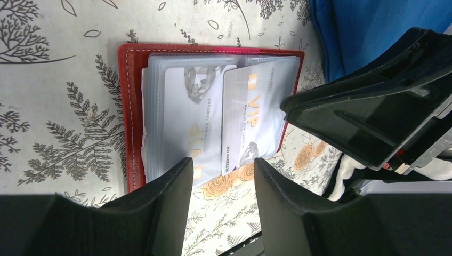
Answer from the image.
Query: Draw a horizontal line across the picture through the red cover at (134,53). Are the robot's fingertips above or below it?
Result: below
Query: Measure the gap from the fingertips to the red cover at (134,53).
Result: 3.2 inches
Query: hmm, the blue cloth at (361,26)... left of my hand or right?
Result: right
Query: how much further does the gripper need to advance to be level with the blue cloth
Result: 4.5 inches
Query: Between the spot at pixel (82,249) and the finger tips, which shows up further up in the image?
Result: the finger tips
